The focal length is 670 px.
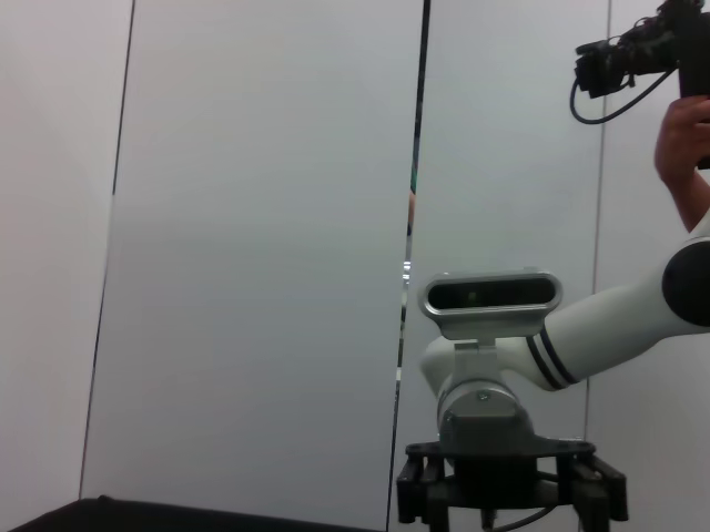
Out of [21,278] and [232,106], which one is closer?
[21,278]

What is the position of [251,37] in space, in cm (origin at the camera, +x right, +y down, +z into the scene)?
(-13.1, -31.8, 92.7)

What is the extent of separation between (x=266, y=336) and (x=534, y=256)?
38.0 centimetres

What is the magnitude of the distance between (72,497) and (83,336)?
222 millimetres

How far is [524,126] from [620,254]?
215 mm

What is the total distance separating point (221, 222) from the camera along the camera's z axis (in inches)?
36.54

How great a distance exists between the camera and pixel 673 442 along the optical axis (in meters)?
0.893

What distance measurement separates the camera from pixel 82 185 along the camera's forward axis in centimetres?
84.2

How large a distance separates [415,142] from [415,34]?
0.146m

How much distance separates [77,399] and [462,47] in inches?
27.40

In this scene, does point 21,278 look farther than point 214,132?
No

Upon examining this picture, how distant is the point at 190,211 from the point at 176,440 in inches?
12.36

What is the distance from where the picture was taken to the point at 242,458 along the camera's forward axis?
925 mm

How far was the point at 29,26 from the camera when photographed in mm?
709

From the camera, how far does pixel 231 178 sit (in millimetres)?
928

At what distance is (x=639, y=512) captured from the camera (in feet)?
2.911

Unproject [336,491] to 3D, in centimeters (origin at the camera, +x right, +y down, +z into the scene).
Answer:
(-1.5, 30.3, 92.6)

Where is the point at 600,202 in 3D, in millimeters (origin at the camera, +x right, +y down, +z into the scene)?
(343, -92, 922)

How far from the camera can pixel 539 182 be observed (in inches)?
36.43

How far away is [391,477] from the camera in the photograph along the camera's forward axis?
924 mm
